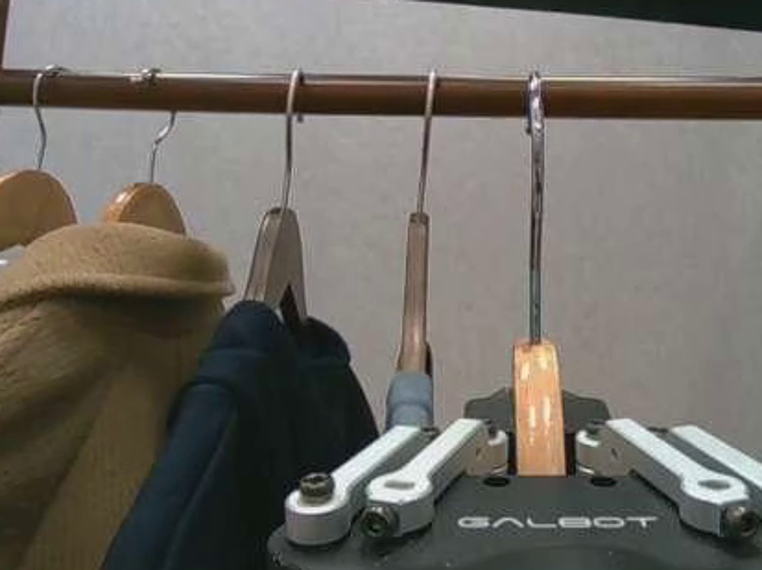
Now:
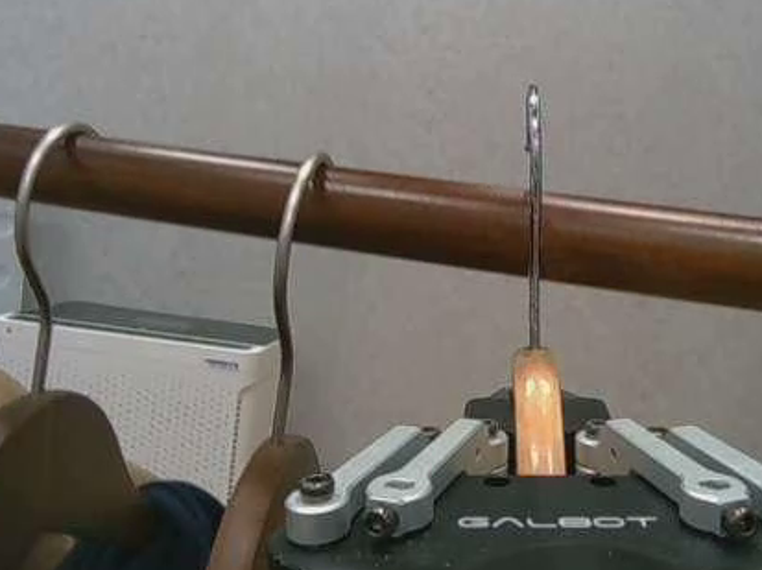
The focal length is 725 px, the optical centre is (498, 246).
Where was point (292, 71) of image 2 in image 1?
[257, 157]
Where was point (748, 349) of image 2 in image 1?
[681, 375]
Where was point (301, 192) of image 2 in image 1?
[432, 90]
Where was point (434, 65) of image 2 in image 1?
[385, 145]
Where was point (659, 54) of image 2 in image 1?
[578, 125]
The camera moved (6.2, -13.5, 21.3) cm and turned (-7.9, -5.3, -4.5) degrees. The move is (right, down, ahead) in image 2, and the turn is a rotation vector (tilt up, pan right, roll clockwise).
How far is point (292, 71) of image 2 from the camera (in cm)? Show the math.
Match in image 1: (257, 157)
Lens distortion: small
Without the rotation = (257, 157) rotated by (7.9, 5.3, 4.5) degrees = (335, 41)
Shift in x = 335 - 292 = 43 px
Pixels from centre = 335 - 498 = -163 px
Depth = (focal length × move right - pixels from centre × move ahead) / shift = (725 × 6.2 - (-163) × 21.3) / 43 = (4495 - (-3471.9)) / 43 = 7966.9 / 43 = 185.3 cm
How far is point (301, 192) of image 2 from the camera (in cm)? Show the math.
Match in image 1: (432, 90)
Lens distortion: small
Without the rotation = (432, 90) rotated by (7.9, 5.3, 4.5) degrees = (515, -20)
Shift in x = 515 - 301 = 214 px
Pixels from centre = 515 - 498 = 17 px
Depth = (focal length × move right - pixels from centre × move ahead) / shift = (725 × 6.2 - 17 × 21.3) / 214 = (4495 - 362.1) / 214 = 4132.9 / 214 = 19.3 cm
